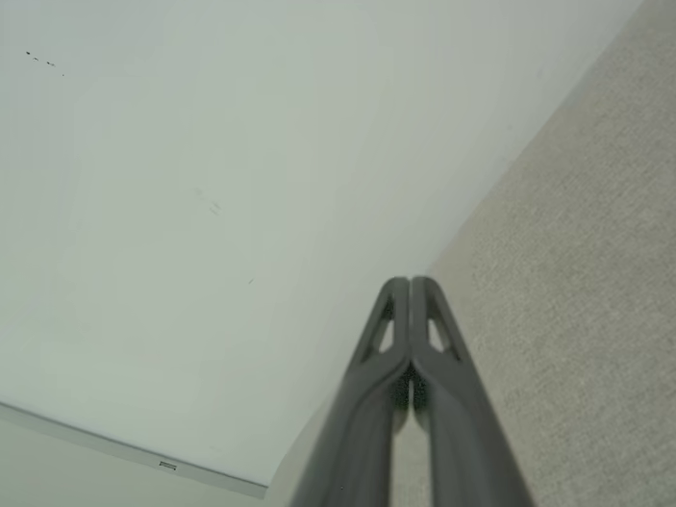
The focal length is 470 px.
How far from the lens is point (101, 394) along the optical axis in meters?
1.005

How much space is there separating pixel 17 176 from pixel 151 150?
0.215 metres

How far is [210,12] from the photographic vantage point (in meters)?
0.553

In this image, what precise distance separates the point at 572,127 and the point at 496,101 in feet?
0.775

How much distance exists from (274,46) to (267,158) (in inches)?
5.57

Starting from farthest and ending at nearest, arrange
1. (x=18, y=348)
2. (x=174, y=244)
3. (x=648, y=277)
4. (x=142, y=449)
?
(x=142, y=449) > (x=18, y=348) > (x=174, y=244) > (x=648, y=277)

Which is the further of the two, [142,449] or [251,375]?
[142,449]

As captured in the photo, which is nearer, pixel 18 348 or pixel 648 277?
pixel 648 277

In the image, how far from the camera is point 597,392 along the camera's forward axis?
19.6 cm

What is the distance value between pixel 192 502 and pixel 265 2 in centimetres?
106.5

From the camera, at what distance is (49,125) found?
2.202ft

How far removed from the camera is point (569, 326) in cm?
22.9

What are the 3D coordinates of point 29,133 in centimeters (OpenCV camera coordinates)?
(-41.0, -16.1, 68.3)

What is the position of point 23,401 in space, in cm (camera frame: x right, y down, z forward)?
(-65.3, 31.0, 105.4)

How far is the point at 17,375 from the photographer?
1.004 m

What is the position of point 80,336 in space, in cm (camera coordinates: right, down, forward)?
(-46.2, 14.9, 90.8)

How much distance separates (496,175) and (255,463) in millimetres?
847

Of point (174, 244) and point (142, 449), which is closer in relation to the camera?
point (174, 244)

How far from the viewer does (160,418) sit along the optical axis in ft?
3.357

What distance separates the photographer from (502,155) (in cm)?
58.0

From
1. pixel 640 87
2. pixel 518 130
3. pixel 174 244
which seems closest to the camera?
pixel 640 87

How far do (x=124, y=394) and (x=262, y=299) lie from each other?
41.8 centimetres

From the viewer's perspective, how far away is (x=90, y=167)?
699mm
